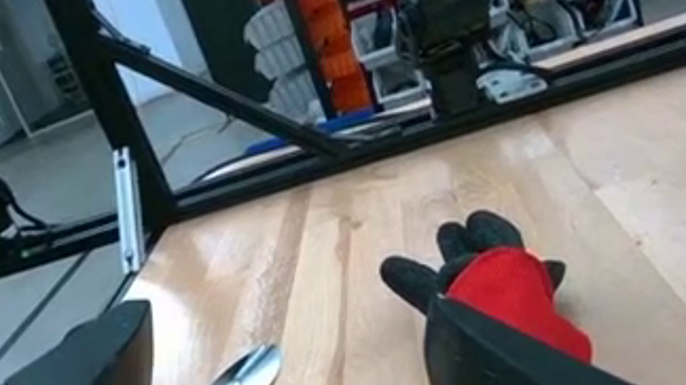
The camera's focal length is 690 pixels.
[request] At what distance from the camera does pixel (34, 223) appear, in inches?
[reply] 33.7 in
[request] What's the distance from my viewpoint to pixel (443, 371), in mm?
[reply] 102 mm
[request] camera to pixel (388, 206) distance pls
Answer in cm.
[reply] 64.7 cm
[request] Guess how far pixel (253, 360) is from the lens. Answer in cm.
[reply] 46.3 cm
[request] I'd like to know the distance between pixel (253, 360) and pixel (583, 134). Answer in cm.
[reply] 37.1 cm
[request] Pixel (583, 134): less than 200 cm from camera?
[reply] Yep
